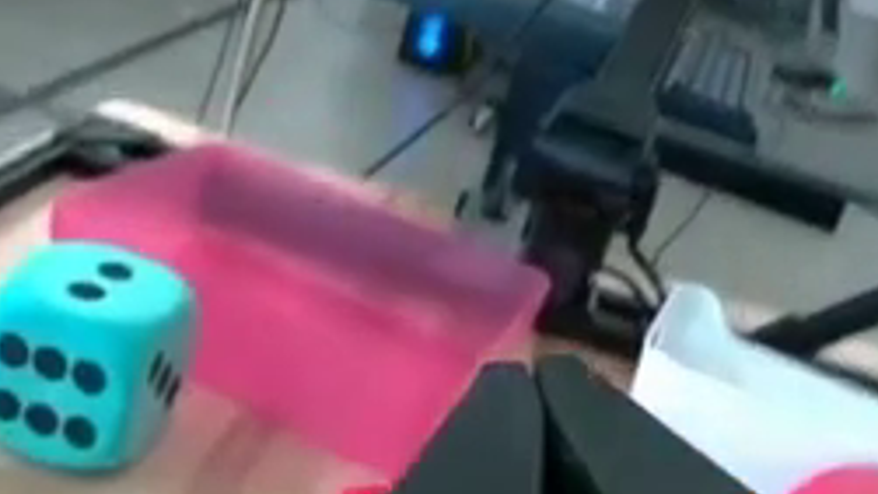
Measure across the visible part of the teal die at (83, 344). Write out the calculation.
Physical size ~ 10.3 cm
Edges: (44, 464), (115, 251)
Apparent size = sqrt((115 - 44)**2 + (464 - 251)**2) = 225 px
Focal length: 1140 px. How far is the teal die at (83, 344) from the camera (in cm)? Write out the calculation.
Depth = focal length * physical size / apparent size = 1140 * 10.3 / 225 = 52.2 cm
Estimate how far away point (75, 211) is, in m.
0.620
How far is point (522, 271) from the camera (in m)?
0.725
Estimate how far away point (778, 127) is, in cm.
130.5
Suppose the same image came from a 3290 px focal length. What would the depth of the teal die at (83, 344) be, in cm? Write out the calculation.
Depth = focal length * physical size / apparent size = 3290 * 10.3 / 225 = 150.6 cm
